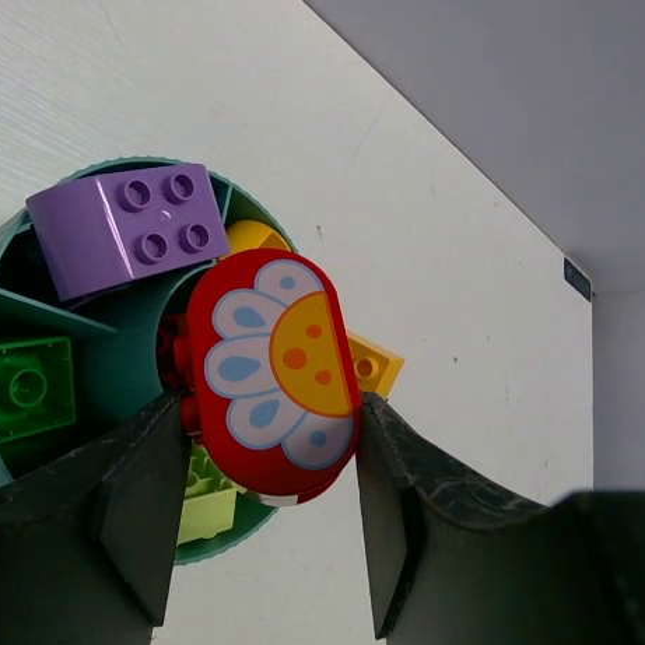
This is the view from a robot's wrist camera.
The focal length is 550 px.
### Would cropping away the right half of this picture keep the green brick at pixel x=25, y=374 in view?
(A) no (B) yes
B

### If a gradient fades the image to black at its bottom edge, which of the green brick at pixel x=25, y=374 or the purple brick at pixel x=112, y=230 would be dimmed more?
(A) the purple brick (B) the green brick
B

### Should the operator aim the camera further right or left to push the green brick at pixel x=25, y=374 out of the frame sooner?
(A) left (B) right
B

